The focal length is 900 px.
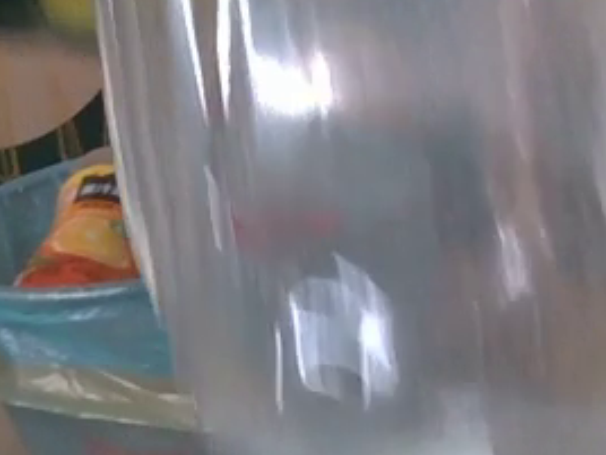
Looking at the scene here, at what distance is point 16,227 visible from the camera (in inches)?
21.58

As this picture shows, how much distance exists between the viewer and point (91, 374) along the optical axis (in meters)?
0.377

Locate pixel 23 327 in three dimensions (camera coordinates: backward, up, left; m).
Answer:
(-0.374, -0.042, 0.114)

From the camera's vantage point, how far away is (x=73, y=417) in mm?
408

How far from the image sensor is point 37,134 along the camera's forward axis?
734 millimetres

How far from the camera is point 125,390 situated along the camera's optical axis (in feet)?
1.235

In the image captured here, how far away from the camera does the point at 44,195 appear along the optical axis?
1.857 feet

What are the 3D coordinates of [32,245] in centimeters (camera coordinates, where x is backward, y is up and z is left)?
(-55.2, -1.2, 16.1)

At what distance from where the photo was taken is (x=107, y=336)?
1.212 ft

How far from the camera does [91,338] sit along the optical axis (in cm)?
37.1

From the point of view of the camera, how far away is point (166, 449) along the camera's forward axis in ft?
1.326
